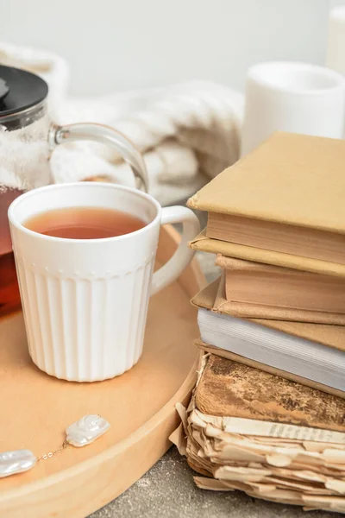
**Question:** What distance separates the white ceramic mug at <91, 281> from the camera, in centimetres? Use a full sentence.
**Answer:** The distance from the camera to the white ceramic mug at <91, 281> is 52 centimetres.

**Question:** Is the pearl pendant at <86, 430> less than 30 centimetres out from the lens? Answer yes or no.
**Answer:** No

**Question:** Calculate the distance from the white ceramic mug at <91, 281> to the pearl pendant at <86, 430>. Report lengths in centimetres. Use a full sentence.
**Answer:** The real-world distance between the white ceramic mug at <91, 281> and the pearl pendant at <86, 430> is approximately 8 centimetres.

